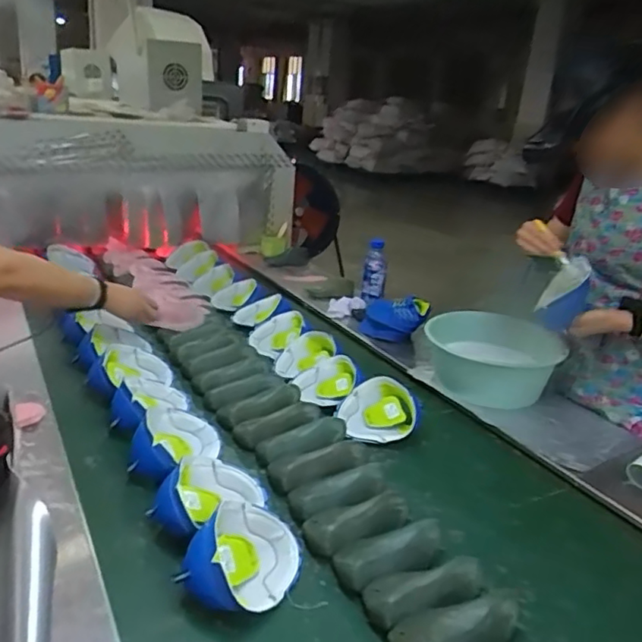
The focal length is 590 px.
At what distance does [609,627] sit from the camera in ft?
2.550

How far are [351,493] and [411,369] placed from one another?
1.844 feet

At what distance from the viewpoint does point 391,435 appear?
1.167 metres

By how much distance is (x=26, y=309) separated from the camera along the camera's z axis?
5.046 feet

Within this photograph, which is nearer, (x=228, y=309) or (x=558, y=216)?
(x=558, y=216)

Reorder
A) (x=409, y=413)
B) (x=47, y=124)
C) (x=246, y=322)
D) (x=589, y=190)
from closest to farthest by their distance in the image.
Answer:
(x=409, y=413) → (x=589, y=190) → (x=246, y=322) → (x=47, y=124)

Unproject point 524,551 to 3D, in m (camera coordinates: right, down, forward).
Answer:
(0.314, 0.355, 0.904)

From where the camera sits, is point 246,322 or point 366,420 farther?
point 246,322

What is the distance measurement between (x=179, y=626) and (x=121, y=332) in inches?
34.35

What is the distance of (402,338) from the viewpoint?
5.362 feet

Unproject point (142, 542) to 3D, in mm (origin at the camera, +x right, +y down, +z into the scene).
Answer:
(-259, 322, 851)

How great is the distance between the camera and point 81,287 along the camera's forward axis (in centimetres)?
125.0

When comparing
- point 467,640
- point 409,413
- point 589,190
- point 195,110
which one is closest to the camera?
point 467,640

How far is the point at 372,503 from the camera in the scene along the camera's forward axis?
0.890 metres

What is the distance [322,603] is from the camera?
782mm

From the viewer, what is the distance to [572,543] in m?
0.921

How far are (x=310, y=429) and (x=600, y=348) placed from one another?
0.648 m

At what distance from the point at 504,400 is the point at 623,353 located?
268mm

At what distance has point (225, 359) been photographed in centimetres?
136.2

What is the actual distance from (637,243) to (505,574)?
751 mm

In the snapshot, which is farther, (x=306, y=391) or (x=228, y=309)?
(x=228, y=309)

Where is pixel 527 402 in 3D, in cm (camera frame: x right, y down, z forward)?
(45.0, 17.7, 127.5)

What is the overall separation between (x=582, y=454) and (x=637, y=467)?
0.104 metres
